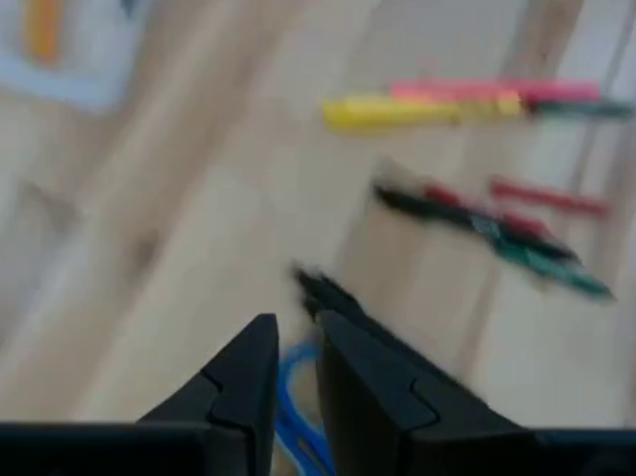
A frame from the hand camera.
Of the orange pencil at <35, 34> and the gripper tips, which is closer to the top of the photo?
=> the orange pencil at <35, 34>
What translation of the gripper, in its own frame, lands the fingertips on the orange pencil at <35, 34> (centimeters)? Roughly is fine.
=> 13 centimeters to the left / 8 centimeters up / 18 centimeters forward
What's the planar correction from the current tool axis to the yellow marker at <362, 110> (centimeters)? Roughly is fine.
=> 5 centimeters to the right / 4 centimeters up
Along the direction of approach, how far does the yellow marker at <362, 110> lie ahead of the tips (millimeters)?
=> 197 millimeters
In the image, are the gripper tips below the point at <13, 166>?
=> yes
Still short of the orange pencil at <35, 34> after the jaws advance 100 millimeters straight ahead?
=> yes
